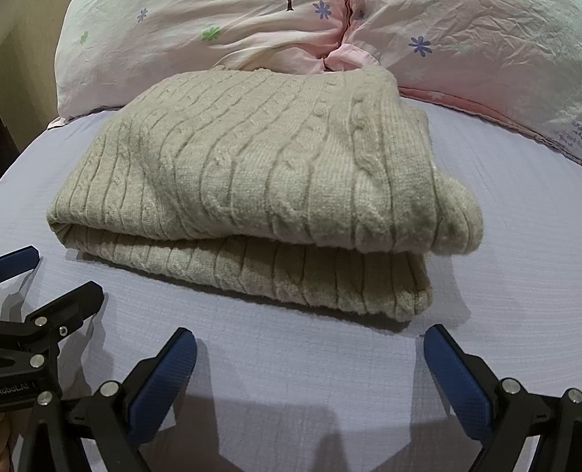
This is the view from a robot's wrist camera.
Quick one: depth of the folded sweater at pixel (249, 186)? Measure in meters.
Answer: About 0.090 meters.
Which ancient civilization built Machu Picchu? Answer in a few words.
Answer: The Inca
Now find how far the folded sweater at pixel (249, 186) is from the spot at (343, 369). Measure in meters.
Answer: That's roughly 0.073 meters.
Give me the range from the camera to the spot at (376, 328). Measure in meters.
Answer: The spot at (376, 328) sits about 0.100 meters away.
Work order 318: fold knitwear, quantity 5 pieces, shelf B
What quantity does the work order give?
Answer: The work order gives a quantity of 5 pieces.
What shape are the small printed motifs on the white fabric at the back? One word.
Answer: Flowers
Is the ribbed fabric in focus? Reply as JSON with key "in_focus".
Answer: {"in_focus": true}
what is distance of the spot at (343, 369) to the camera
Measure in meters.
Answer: 0.091 meters or so.
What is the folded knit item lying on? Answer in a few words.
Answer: A pale, smooth fabric surface
